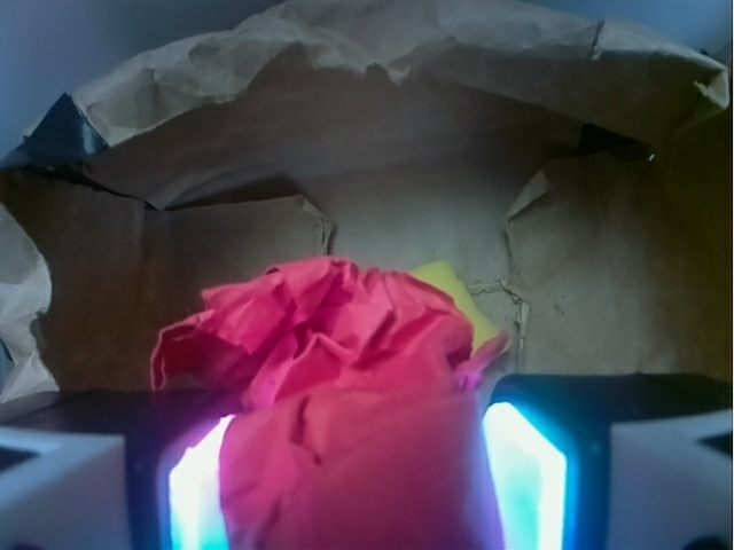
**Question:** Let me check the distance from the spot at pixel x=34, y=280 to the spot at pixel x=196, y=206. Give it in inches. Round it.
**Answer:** 5 inches

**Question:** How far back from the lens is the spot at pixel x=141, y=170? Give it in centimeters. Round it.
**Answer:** 17 centimeters

